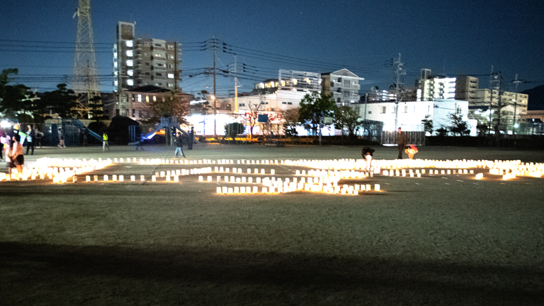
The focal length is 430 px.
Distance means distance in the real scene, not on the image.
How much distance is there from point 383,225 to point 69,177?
12773mm

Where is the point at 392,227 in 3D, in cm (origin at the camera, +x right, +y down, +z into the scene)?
(228, 141, 799)

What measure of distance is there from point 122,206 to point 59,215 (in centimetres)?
137

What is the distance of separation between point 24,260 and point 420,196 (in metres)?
9.59

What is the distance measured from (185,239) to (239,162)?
16.2m

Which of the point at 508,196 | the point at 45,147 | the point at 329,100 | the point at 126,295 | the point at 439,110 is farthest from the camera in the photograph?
the point at 439,110

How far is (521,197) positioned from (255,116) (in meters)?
50.9

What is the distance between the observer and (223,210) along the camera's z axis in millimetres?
9716

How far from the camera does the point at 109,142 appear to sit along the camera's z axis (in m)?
48.5

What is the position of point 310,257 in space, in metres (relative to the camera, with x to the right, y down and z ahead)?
(0.55, 1.50, 6.09)

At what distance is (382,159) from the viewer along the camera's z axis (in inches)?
1094

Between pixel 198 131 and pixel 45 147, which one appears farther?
pixel 198 131

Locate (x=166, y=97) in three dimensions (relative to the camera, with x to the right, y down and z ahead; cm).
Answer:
(-1559, -823, 6562)

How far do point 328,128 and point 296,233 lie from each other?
5472 centimetres

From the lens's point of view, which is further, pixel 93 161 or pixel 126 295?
pixel 93 161

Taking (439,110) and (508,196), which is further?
(439,110)

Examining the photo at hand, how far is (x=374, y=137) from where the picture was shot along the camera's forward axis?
5785 centimetres

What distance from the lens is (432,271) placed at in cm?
549

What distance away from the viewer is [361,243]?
271 inches

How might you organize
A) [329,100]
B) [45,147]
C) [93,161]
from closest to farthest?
[93,161] < [45,147] < [329,100]

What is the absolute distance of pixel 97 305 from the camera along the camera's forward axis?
14.8 ft

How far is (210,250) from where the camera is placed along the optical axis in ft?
21.4

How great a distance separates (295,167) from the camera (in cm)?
2119
